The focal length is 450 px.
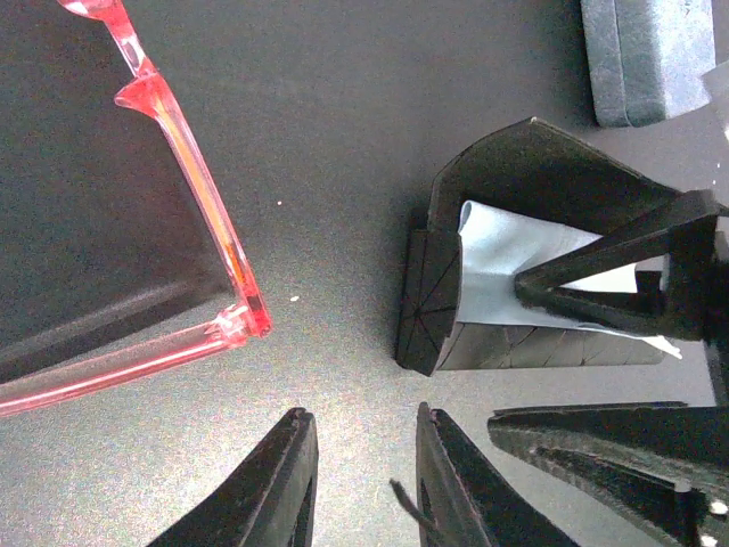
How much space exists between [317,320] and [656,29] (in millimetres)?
206

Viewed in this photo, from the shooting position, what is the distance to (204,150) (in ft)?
0.439

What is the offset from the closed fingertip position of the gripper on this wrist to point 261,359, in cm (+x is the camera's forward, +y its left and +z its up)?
(5.2, 3.5, 0.6)

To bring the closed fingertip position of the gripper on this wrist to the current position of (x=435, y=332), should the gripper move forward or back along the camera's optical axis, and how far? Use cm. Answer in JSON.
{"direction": "forward", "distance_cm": 6.1}

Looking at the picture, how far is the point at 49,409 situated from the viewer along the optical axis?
0.383ft

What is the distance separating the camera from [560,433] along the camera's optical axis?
0.438 feet

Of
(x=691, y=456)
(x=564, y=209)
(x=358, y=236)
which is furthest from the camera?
(x=564, y=209)

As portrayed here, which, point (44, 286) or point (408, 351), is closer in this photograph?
point (44, 286)

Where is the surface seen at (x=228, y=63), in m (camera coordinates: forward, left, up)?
(0.136, 0.042, 0.065)

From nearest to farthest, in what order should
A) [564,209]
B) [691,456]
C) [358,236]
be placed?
[691,456] → [358,236] → [564,209]

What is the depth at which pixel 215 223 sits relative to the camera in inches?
3.81

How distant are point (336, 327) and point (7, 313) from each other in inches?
3.73

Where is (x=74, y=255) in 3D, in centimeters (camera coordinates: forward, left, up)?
(11.8, 7.7, 0.6)

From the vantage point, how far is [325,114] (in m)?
0.155

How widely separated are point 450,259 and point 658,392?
0.798ft

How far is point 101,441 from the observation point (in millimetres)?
124

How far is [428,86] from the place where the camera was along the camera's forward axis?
0.584ft

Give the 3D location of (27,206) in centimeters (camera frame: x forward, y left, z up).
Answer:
(11.2, 8.5, 1.8)

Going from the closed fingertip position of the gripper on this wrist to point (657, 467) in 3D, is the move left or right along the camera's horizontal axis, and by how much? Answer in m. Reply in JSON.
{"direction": "right", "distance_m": 0.075}

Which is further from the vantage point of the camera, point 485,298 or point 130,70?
point 485,298

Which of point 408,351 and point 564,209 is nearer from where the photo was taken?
point 408,351

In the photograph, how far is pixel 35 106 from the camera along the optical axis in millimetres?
111

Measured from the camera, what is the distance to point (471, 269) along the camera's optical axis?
0.623 ft

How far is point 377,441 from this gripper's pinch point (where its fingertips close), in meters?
0.086

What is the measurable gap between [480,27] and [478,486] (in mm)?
191

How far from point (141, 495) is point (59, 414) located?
3.4 centimetres

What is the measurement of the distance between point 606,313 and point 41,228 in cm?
20.4
